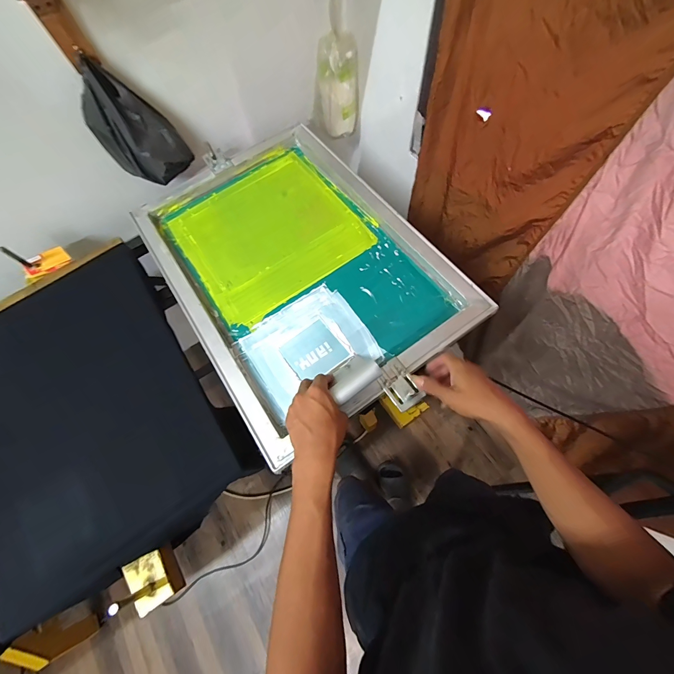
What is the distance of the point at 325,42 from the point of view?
79.2cm

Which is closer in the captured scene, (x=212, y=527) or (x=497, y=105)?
(x=497, y=105)

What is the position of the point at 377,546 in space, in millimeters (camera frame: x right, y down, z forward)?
(69, 353, 538)

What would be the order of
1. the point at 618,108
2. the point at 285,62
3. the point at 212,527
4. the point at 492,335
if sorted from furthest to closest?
1. the point at 212,527
2. the point at 492,335
3. the point at 285,62
4. the point at 618,108

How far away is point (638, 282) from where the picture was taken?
0.552m

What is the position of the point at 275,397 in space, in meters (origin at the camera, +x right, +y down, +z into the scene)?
(-0.107, 0.104, 0.554)

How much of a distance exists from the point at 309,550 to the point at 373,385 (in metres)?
0.259

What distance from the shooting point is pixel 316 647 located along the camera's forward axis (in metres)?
0.285

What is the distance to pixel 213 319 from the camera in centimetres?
62.2

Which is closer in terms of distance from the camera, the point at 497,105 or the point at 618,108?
the point at 618,108

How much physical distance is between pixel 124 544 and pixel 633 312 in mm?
1007

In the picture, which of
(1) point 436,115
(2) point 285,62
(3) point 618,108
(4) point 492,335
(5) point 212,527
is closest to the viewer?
(3) point 618,108

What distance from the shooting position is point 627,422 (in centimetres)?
72.1

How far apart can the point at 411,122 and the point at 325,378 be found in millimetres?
729

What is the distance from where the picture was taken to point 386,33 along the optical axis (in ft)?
2.356

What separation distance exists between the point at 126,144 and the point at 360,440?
46.53 inches

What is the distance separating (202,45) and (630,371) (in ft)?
3.822

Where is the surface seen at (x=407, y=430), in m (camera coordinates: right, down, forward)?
(0.292, 0.388, 1.322)

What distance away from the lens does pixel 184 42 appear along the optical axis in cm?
69.7

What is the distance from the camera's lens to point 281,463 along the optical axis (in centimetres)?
48.8

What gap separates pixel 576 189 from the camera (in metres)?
0.562

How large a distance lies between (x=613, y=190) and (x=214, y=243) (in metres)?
0.734

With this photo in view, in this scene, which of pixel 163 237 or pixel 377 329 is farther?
pixel 163 237
